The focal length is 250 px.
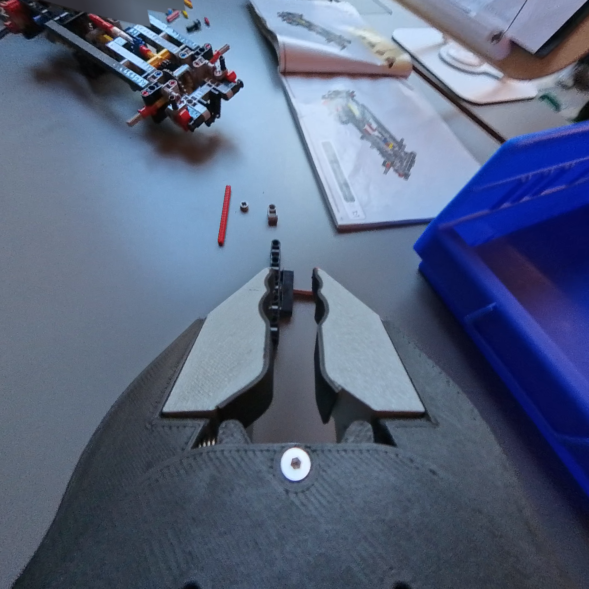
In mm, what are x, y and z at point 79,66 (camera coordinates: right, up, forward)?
(-232, 246, 267)

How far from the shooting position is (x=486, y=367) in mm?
179

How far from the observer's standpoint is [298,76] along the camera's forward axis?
0.321 metres

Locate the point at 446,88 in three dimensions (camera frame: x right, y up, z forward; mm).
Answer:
(229, 310, 372)

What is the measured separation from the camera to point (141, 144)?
234 millimetres

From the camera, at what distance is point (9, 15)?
0.743 feet

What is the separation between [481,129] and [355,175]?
227 mm

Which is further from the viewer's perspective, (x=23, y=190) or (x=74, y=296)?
(x=23, y=190)

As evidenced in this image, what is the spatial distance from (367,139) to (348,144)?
0.027 metres

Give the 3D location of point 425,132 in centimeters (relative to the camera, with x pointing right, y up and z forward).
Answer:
(15.8, 19.6, 29.9)

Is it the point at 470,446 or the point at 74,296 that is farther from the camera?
the point at 74,296

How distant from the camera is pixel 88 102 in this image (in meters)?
0.251

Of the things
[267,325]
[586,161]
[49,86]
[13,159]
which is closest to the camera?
[267,325]

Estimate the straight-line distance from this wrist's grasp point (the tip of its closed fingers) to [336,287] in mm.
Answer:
44

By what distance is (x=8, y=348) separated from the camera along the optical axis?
0.145 metres

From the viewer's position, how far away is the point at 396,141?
0.931 feet

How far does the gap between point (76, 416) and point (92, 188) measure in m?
0.176

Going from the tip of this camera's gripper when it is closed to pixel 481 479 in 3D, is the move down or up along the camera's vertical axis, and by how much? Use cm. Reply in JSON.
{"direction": "down", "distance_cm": 5.2}

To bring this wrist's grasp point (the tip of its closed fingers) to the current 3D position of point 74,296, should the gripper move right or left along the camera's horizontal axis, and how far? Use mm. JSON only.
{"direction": "left", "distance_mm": 146}

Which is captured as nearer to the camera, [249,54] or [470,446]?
[470,446]

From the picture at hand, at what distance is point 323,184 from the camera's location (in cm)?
23.6

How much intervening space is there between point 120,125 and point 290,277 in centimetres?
23.5

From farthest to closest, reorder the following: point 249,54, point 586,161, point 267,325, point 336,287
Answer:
point 249,54, point 586,161, point 336,287, point 267,325

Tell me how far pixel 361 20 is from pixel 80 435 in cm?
65.5

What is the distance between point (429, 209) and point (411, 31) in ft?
1.482

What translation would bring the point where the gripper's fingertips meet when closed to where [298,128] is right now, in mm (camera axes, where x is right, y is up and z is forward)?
(5, 170, 121)

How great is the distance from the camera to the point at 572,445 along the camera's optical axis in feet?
0.427
